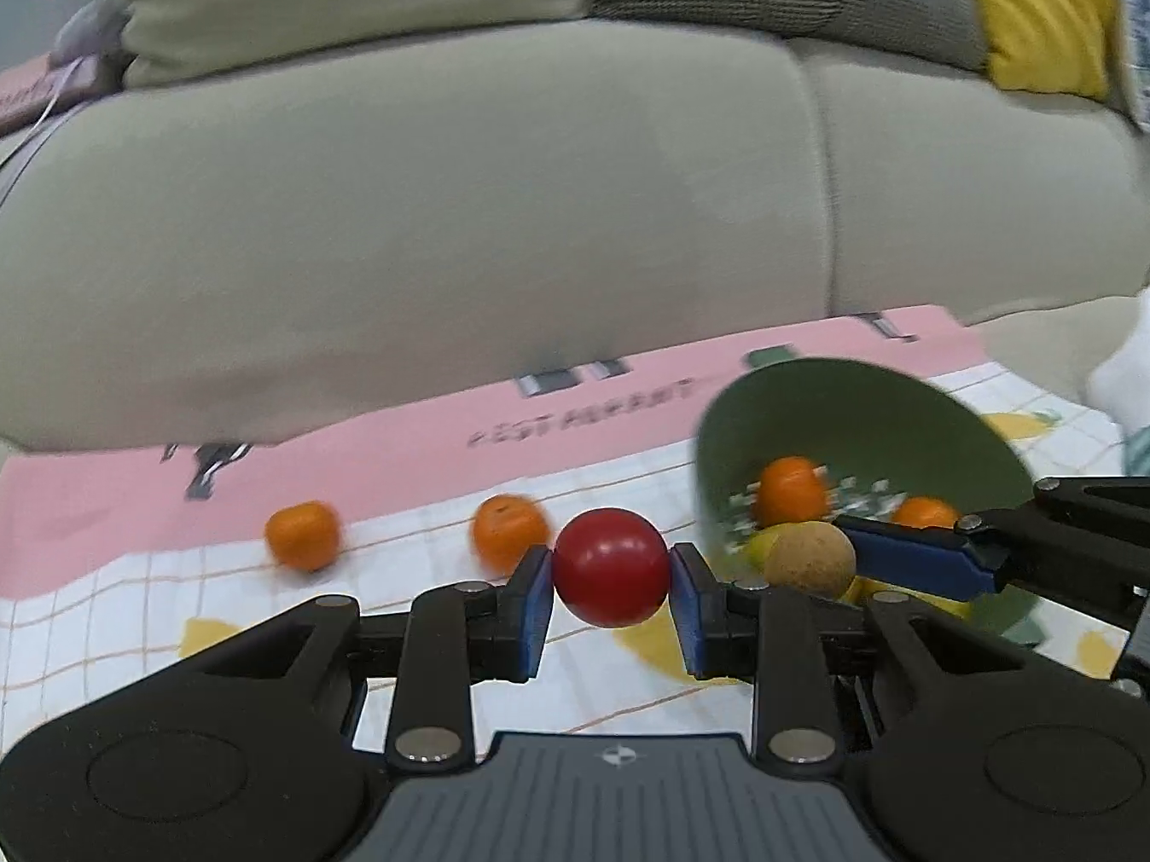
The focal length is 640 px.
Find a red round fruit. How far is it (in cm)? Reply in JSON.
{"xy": [611, 566], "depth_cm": 13.9}
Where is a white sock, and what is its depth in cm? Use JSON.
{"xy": [1144, 360], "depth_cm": 46.3}
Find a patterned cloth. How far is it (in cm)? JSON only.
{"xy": [103, 607], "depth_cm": 27.7}
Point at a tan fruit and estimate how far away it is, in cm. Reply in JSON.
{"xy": [811, 560], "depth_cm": 15.9}
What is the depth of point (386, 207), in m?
0.42
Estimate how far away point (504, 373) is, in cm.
48.9
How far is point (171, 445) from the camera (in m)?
0.41
